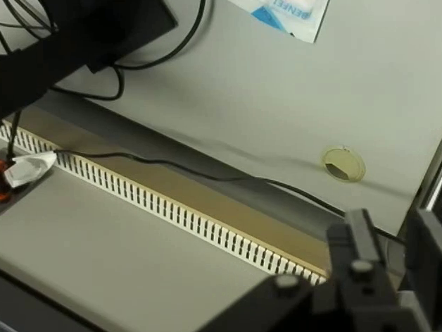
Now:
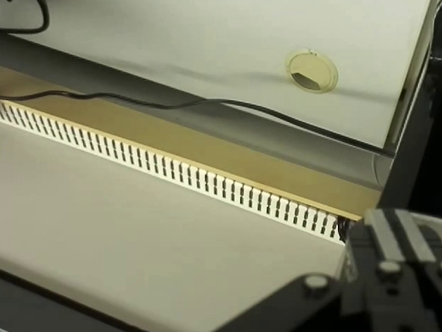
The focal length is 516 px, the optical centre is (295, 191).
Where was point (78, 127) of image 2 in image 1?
[137, 186]
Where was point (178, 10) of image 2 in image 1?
[238, 101]
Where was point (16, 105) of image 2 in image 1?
[86, 160]
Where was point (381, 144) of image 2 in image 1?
[395, 232]
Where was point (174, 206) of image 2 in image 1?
[210, 265]
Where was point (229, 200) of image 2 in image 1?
[258, 265]
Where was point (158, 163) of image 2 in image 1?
[201, 225]
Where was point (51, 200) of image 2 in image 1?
[104, 246]
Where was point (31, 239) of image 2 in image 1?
[83, 278]
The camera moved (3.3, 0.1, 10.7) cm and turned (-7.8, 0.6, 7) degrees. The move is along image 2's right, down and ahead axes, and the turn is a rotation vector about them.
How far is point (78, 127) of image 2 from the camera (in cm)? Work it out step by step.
Match in image 1: (137, 186)
Lens distortion: small
With the camera's turn undone = (137, 186) rotated by (7.8, -0.6, -7) degrees = (126, 135)
Disparity in x = 126 - 78 = 48 px
Pixels from centre = 126 - 295 = -169 px
Depth = (focal length * move right - pixels from centre * move ahead) / disparity = (516 * 3.3 - (-169) * 10.7) / 48 = (1702.8 - (-1808.3)) / 48 = 3511.1 / 48 = 73.1 cm
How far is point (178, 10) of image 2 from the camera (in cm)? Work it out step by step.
Match in image 1: (238, 101)
Lens distortion: small
With the camera's turn undone = (238, 101) rotated by (7.8, -0.6, -7) degrees = (215, 35)
Disparity in x = 215 - 178 = 37 px
Pixels from centre = 215 - 295 = -80 px
Depth = (focal length * move right - pixels from centre * move ahead) / disparity = (516 * 3.3 - (-80) * 10.7) / 37 = (1702.8 - (-856)) / 37 = 2558.8 / 37 = 69.2 cm
